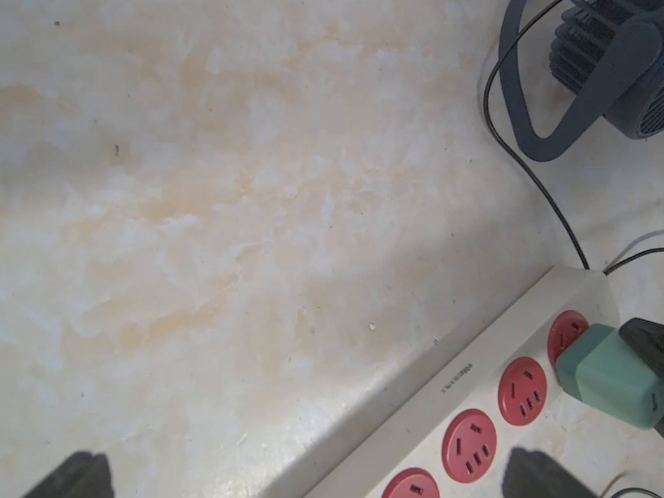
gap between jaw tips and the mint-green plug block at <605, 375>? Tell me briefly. I'd put it at 20.7 cm.
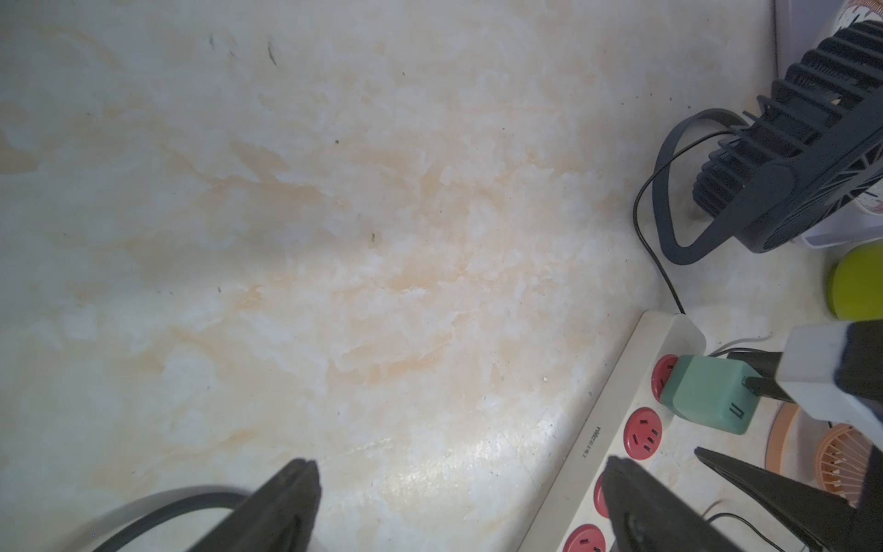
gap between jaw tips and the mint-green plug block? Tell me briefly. I'd put it at 20.9 cm.
